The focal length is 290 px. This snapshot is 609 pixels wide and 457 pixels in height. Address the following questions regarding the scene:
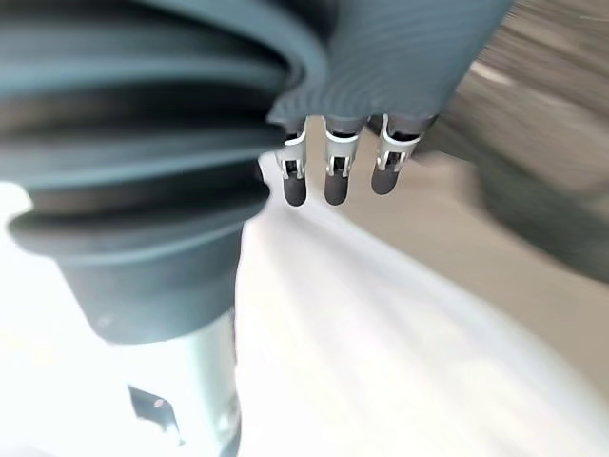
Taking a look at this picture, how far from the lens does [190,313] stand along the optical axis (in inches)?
2.83

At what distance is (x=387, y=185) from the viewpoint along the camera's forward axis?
0.536 feet

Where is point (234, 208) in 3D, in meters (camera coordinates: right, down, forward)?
(-0.014, -0.007, 0.065)

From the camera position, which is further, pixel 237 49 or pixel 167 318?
pixel 167 318

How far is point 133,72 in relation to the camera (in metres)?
0.045

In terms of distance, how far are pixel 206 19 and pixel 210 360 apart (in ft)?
0.254

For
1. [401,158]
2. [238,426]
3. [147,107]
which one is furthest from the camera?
[401,158]

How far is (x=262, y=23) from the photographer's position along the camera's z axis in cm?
4.7

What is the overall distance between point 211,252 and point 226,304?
17 millimetres

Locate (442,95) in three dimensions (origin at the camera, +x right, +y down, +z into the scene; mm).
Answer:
(40, -39, 78)

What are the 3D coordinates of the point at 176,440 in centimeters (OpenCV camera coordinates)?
(-3.7, 6.2, 8.9)

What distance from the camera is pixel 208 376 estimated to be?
82 millimetres

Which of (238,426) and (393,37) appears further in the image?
(238,426)

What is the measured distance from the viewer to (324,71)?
6.2 cm

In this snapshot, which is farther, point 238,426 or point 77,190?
point 238,426

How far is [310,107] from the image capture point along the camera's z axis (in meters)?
0.075

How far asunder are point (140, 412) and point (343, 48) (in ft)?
0.359

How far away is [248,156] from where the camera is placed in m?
0.063

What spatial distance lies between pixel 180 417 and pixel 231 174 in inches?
2.87

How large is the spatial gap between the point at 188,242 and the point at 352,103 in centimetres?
5.4

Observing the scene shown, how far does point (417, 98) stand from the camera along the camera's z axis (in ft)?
0.252

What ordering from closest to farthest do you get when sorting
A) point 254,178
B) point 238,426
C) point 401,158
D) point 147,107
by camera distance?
1. point 147,107
2. point 254,178
3. point 238,426
4. point 401,158
